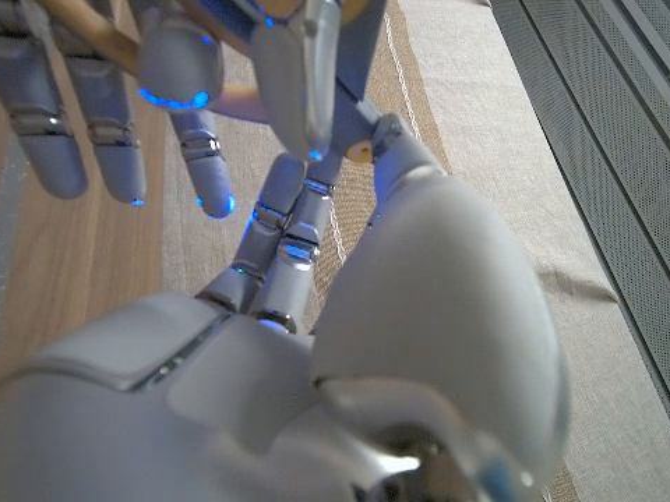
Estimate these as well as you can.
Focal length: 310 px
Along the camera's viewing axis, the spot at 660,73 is 97.1 centimetres out.
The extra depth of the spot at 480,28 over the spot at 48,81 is 70.1 centimetres.
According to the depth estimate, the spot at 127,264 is 40.8 centimetres from the camera.
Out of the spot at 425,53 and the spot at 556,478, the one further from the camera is the spot at 425,53.
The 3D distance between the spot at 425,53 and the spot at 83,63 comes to 80.3 centimetres.
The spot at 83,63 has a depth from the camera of 12.5 centimetres.
